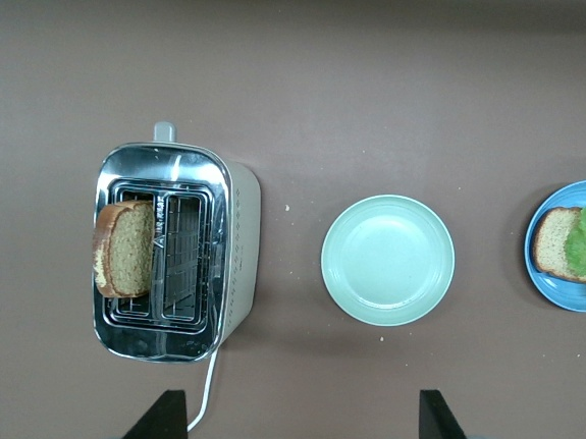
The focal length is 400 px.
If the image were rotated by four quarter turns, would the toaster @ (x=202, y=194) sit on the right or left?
left
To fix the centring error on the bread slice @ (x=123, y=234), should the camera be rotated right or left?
left
